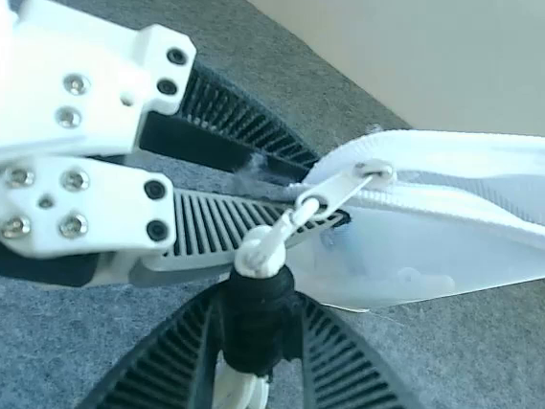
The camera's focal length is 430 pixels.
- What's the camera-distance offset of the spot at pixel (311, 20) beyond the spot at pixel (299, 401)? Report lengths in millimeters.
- 290 millimetres
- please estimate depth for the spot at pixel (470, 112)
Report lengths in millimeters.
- 479 millimetres
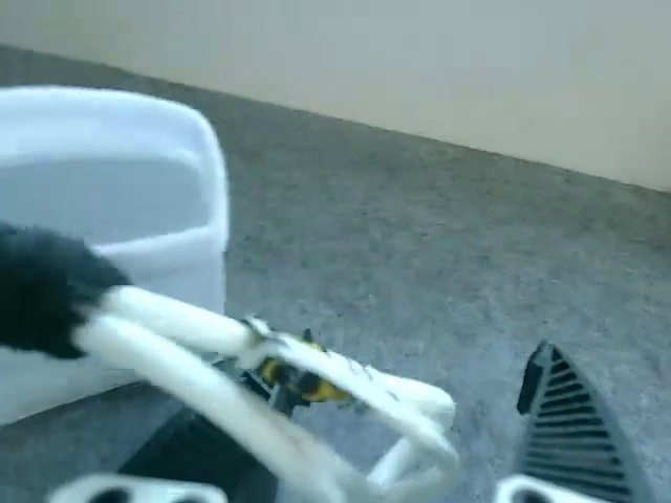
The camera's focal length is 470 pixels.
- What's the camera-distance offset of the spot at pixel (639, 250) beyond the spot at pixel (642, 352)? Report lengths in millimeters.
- 78 millimetres
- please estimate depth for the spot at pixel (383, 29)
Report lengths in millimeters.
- 432 millimetres
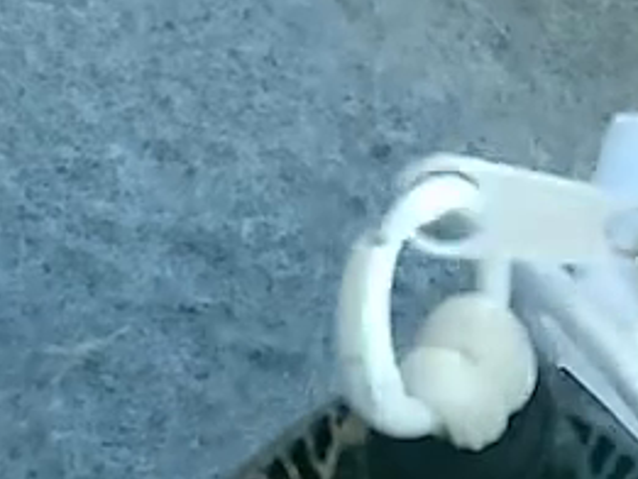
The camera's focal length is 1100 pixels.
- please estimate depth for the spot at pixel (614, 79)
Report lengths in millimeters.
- 357 millimetres
